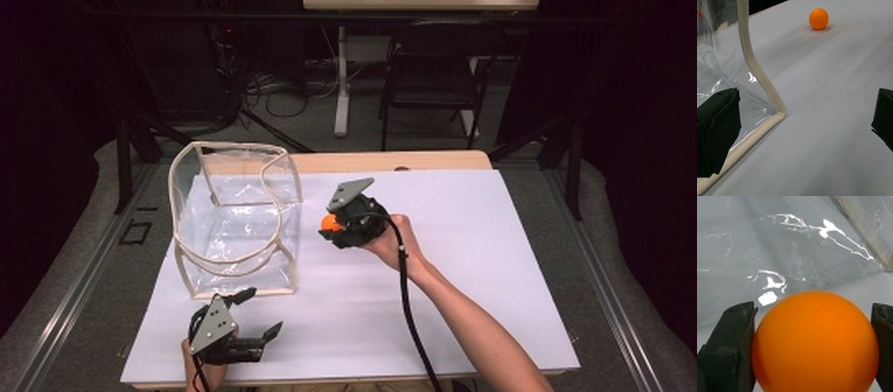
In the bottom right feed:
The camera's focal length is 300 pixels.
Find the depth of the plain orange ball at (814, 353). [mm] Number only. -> 81
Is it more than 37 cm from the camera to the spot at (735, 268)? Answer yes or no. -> No.
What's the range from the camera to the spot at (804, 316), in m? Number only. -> 0.09
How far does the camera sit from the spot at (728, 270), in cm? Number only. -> 27
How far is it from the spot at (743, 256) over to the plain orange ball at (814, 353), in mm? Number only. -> 213
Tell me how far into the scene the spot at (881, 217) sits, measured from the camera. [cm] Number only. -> 35
